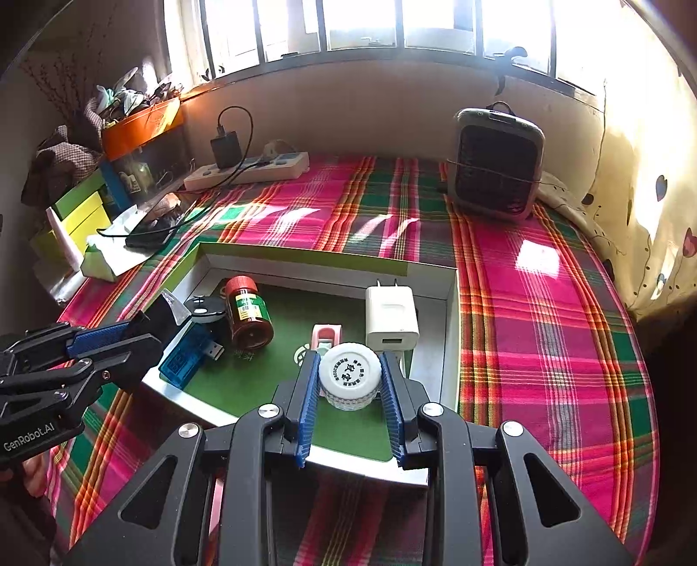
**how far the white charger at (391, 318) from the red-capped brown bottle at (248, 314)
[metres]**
0.095m.

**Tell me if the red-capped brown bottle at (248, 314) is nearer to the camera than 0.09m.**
No.

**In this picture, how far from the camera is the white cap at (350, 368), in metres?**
0.110m.

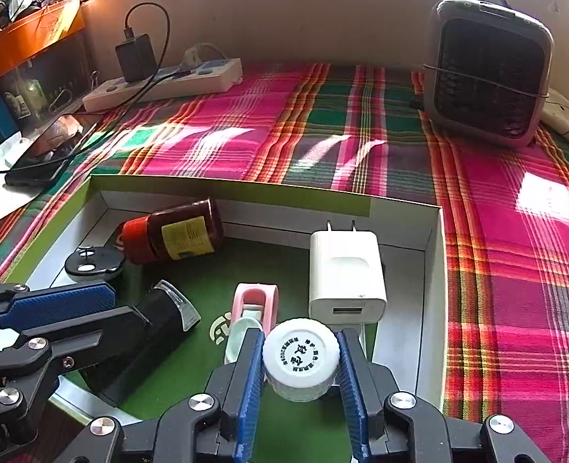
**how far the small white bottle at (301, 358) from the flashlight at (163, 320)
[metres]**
0.075m.

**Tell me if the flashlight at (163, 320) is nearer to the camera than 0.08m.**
No.

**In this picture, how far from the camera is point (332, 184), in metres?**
0.236m.

